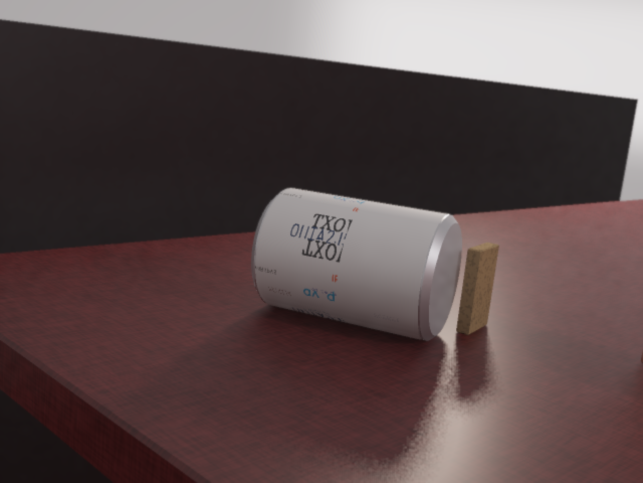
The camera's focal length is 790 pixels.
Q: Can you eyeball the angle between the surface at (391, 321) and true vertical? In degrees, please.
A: 39°
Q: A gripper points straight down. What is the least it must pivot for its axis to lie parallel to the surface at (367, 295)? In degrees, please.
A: 14°
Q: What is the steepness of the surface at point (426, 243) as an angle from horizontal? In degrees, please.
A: 49°
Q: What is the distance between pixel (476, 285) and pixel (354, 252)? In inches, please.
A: 3.3 in
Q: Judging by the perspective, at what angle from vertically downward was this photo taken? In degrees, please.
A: 78°
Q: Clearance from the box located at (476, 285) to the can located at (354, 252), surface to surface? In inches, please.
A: 0.2 in
